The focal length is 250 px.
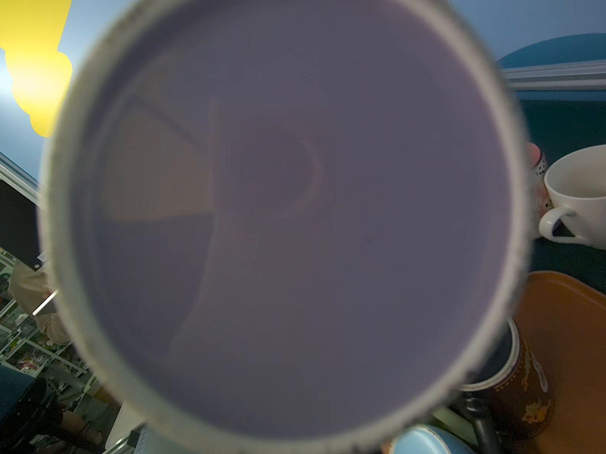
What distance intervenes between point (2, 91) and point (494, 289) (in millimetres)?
904

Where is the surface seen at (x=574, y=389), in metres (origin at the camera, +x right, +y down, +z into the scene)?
(0.273, 0.154, 0.292)

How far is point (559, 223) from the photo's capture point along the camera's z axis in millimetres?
378

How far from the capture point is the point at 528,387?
0.832 ft

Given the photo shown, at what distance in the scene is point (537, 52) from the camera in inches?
20.75

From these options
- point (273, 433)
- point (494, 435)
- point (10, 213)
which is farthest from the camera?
point (10, 213)

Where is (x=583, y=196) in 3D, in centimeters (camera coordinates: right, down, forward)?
(35.0, -3.7, 34.9)

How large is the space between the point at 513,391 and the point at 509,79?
614 millimetres

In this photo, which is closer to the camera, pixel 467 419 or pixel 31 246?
pixel 467 419

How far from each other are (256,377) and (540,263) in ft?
1.580

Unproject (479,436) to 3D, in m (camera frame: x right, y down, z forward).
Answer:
(0.150, 0.168, 0.244)

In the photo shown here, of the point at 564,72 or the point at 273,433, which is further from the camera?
the point at 564,72

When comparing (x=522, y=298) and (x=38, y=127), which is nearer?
(x=522, y=298)

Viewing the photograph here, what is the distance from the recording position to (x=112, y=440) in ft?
2.491

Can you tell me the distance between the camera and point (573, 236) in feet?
1.167

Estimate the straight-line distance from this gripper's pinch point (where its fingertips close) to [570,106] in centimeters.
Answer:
71.6

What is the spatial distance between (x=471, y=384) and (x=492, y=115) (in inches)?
11.12

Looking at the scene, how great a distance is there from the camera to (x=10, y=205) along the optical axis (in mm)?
614

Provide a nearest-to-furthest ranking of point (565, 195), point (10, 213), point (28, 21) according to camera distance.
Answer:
point (565, 195) < point (28, 21) < point (10, 213)

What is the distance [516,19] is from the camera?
1.685 feet

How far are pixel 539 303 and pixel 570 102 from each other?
1.372 ft

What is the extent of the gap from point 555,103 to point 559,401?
0.535m

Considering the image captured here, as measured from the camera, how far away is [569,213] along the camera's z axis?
323mm

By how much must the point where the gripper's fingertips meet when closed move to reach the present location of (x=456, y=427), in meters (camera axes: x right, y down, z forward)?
(0.159, 0.141, 0.182)

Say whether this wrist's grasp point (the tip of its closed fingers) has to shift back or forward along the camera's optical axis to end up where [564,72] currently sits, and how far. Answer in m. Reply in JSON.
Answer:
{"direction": "forward", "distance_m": 0.389}

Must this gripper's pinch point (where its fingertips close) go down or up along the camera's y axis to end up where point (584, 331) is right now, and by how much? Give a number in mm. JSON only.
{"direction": "down", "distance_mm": 63}

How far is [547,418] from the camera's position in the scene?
28.1cm
